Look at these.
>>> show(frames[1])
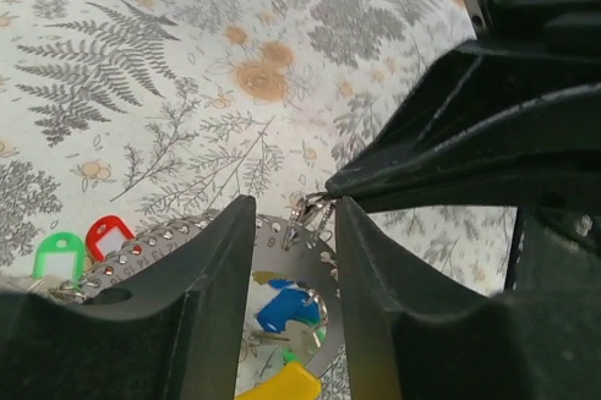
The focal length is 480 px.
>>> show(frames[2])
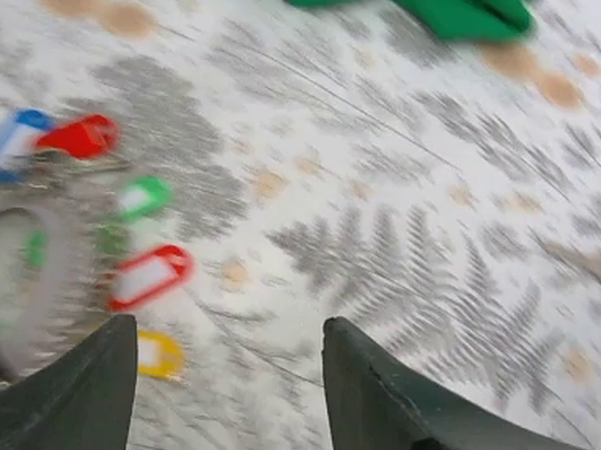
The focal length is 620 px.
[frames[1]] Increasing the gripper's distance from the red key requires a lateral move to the right.
